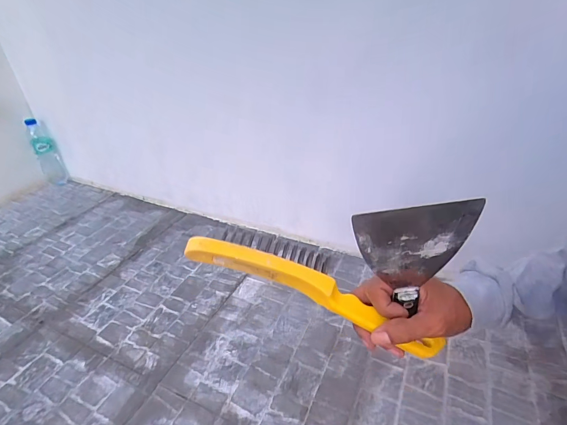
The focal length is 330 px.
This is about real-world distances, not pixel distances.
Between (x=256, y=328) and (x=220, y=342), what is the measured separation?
69mm

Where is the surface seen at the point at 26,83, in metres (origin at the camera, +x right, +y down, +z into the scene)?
(-0.784, -0.395, 1.016)

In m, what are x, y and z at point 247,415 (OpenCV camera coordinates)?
(-0.053, 0.304, 0.499)

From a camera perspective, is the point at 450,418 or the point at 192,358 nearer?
the point at 450,418

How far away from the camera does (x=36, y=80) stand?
3.220 feet

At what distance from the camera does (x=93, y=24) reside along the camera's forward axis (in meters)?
0.738

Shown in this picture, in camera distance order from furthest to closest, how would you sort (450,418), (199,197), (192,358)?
1. (199,197)
2. (192,358)
3. (450,418)

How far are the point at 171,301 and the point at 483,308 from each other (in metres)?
0.576

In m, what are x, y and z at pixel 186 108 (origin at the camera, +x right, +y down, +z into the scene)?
(-0.218, -0.233, 0.750)

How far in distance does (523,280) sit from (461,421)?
27.7cm

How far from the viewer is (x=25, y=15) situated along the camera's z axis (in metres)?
0.828

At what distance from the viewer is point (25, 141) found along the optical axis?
107.0 centimetres

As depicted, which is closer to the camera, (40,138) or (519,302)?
(519,302)

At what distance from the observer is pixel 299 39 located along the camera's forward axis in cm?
43.1

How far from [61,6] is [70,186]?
0.600 m

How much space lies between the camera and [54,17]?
0.787 m

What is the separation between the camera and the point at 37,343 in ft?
2.049

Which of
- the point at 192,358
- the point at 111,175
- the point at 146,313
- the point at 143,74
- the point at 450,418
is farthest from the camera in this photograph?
the point at 111,175

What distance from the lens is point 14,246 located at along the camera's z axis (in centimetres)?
88.4

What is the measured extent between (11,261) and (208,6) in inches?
31.22

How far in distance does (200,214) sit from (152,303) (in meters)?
0.336

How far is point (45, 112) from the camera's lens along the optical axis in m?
1.045
